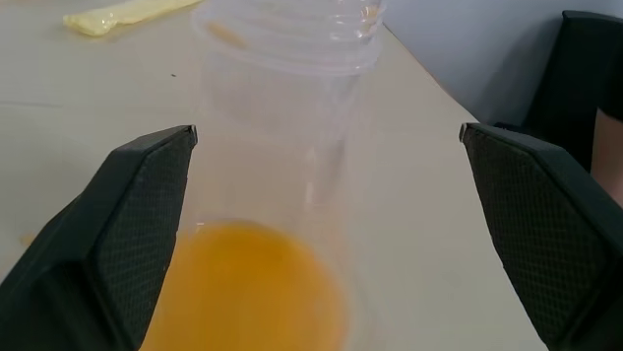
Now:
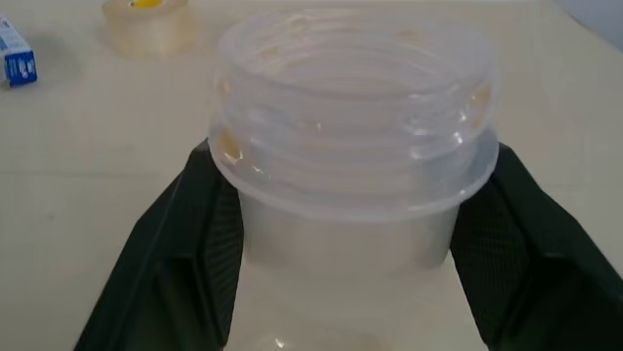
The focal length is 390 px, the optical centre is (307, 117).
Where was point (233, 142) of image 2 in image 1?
moved
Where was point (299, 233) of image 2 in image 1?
moved
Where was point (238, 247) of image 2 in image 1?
on the gripper
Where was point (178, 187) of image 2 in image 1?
on the gripper
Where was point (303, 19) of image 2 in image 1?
moved
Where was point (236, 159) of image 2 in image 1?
moved
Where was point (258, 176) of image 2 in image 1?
moved
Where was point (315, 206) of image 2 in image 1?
moved
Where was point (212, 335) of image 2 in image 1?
on the gripper
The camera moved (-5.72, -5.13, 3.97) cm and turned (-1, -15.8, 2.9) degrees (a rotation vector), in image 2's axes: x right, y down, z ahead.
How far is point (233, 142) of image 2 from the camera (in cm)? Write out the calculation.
Same point in image 1: it moved, so can't triangulate
Depth ~ 7.2 cm
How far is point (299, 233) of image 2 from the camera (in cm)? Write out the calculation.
Same point in image 1: it moved, so can't triangulate
Depth ~ 6.8 cm
